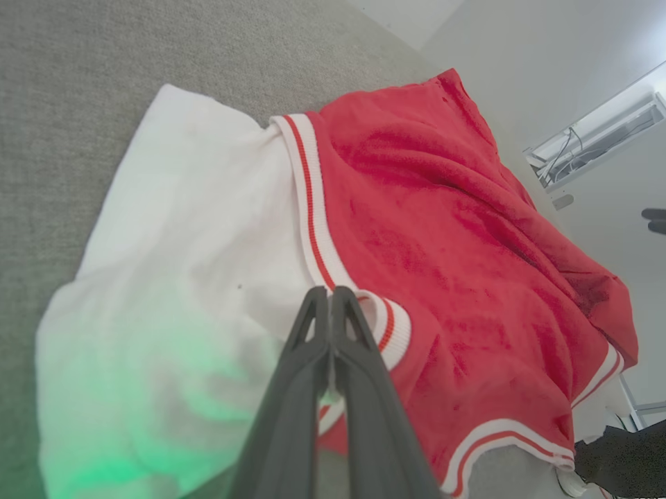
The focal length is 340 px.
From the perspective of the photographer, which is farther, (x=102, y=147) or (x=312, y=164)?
(x=312, y=164)

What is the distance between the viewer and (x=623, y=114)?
1.195 m

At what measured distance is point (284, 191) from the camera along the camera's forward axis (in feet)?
0.499

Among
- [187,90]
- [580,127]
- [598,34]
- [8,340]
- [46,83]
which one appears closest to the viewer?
[8,340]

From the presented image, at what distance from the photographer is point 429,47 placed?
0.621 metres

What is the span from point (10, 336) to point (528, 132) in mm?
1276

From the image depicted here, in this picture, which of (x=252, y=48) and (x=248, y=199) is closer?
(x=248, y=199)

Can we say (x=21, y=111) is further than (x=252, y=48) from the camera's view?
No

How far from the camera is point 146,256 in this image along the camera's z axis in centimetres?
11.2

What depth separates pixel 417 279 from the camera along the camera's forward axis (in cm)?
18.6

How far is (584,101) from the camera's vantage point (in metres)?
1.019

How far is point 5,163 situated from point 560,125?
4.503ft

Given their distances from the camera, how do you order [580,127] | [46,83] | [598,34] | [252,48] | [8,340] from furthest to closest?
1. [580,127]
2. [598,34]
3. [252,48]
4. [46,83]
5. [8,340]

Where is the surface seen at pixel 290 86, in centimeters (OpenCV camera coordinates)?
(-2.5, -9.6, 19.8)

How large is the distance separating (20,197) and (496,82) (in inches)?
36.45

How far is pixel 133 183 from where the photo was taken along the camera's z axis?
0.394 feet

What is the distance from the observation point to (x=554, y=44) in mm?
742

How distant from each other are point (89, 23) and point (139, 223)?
0.317 ft

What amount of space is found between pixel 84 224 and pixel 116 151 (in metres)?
0.031

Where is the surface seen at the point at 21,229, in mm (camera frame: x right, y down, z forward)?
(-91, -6, 98)

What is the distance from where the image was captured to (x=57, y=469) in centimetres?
8.6

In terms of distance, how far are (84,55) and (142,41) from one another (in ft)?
0.096

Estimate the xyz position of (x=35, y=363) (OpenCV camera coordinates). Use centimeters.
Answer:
(-8.0, 3.1, 9.0)
